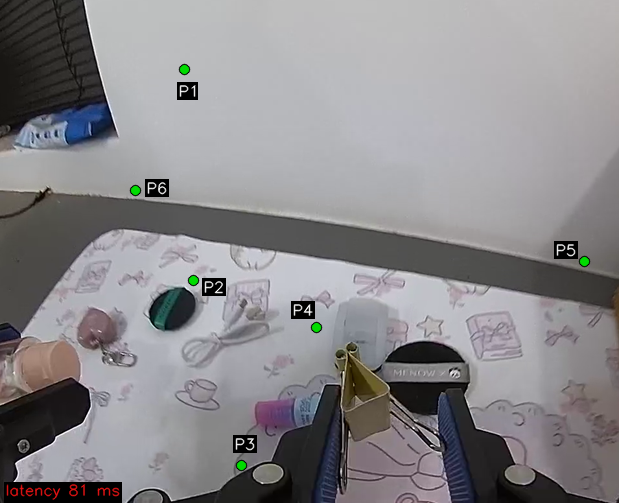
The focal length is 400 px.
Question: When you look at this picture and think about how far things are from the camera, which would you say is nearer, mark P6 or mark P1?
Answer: Mark P1

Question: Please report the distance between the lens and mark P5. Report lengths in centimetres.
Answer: 29.3 cm

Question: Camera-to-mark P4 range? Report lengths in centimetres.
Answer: 29.1 cm

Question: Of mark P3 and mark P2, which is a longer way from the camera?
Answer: Mark P2

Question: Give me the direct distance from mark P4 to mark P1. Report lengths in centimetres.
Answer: 25.2 cm

